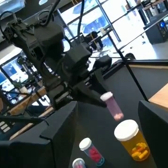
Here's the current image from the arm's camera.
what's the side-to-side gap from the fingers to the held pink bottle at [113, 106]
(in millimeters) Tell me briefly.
Approximately 22 mm to the right.
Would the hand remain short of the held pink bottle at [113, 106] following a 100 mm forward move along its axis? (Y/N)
Y
